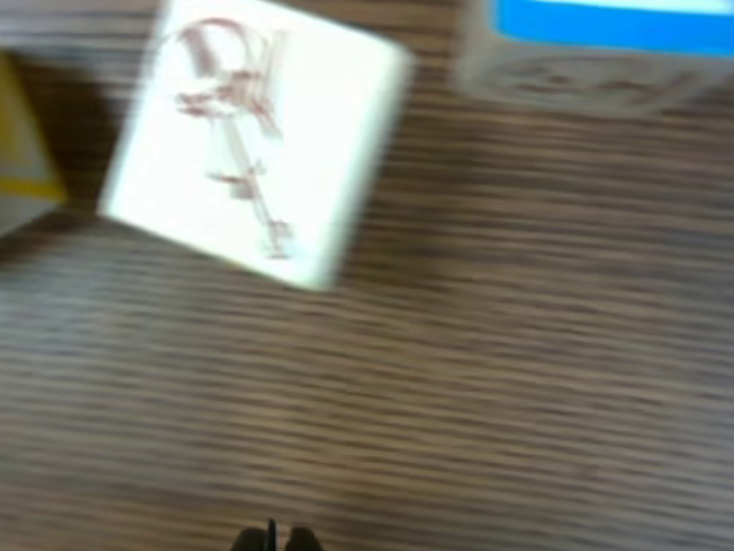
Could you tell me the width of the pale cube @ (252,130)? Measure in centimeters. Roughly 3.1 centimeters.
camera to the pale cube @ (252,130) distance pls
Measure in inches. Roughly 3.0 inches.
